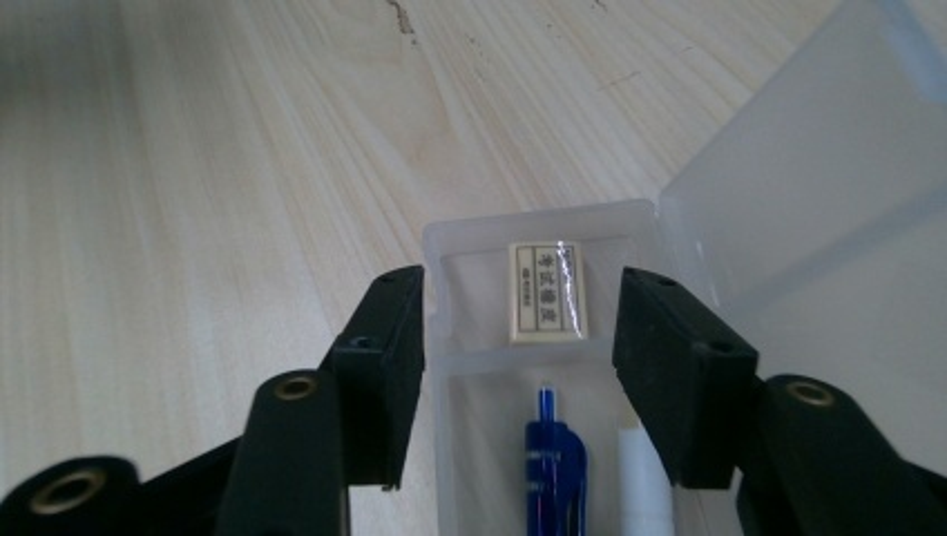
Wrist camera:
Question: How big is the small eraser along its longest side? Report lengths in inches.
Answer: around 1.2 in

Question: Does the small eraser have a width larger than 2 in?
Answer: no

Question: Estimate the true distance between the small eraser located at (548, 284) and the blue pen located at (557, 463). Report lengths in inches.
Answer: around 2.0 in

